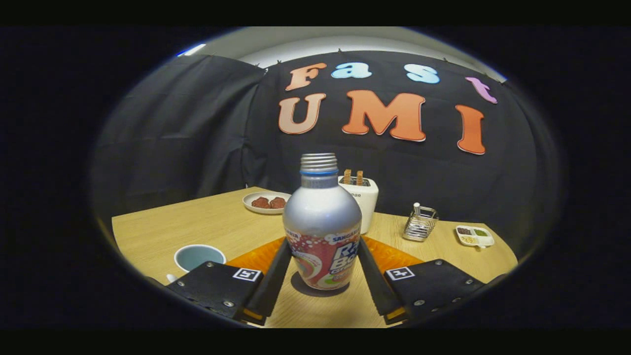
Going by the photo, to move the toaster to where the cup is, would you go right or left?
left
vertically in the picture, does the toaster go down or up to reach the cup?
down
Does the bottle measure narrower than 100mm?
yep
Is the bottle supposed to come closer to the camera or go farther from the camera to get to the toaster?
farther
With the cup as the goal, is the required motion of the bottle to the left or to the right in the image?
left
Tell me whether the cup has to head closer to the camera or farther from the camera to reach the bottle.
closer
